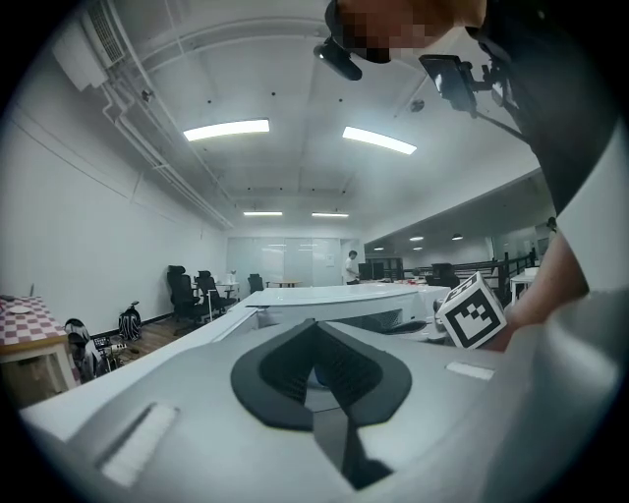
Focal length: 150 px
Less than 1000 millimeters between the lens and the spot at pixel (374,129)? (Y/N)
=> N.
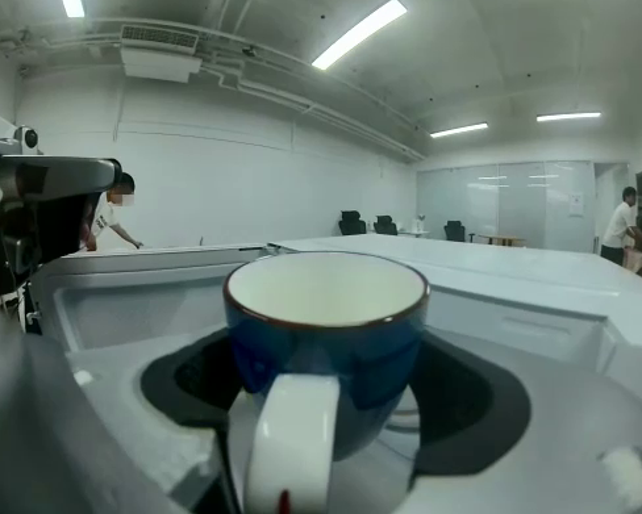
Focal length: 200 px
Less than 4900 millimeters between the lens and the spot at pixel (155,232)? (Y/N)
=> Y.
